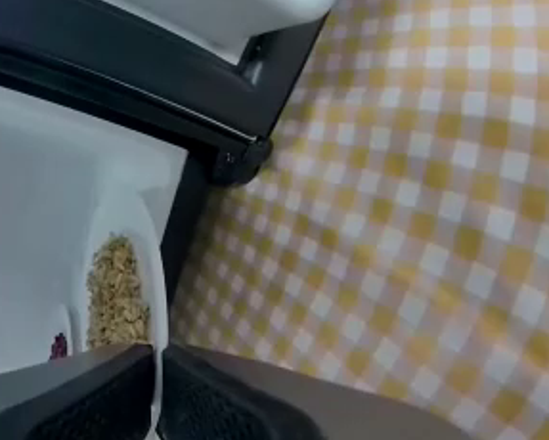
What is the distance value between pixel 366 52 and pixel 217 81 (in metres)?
0.081

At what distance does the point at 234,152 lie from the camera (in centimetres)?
16.5

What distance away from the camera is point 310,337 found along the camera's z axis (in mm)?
145

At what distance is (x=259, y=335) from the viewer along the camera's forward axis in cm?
16.7

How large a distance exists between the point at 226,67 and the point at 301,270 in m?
0.105

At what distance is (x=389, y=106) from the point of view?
0.134 m

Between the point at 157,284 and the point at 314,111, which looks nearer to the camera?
the point at 157,284

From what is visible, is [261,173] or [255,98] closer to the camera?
[255,98]

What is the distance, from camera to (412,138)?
126 millimetres

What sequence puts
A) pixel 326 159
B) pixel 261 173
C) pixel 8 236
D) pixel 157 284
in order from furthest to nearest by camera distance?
pixel 8 236 > pixel 261 173 > pixel 326 159 > pixel 157 284

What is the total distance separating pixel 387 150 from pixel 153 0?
0.115m

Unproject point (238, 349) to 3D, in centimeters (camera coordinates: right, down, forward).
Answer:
(-1.9, 8.1, 17.6)

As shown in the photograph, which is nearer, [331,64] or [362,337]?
[362,337]

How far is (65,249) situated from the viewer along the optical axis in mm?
286

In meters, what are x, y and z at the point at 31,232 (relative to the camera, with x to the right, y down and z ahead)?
(-0.275, 0.018, 0.254)

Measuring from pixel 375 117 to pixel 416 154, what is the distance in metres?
0.027

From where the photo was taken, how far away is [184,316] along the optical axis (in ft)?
0.709

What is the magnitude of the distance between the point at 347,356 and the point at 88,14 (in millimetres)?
172

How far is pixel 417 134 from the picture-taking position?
0.408 ft

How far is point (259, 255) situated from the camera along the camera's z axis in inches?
6.99

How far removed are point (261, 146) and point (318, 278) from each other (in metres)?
0.078

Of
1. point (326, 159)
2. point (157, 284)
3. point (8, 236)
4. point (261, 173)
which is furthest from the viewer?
point (8, 236)

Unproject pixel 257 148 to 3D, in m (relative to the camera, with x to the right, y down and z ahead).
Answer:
(-0.009, -0.041, 0.168)
